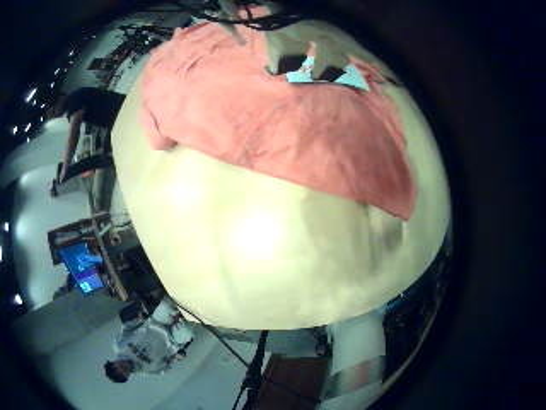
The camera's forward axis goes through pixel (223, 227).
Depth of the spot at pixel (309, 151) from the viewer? By my estimate, the spot at pixel (309, 151) is 9 cm from the camera.
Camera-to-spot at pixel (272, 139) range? The spot at pixel (272, 139) sits 11 cm from the camera.
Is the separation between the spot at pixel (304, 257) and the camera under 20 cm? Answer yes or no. Yes
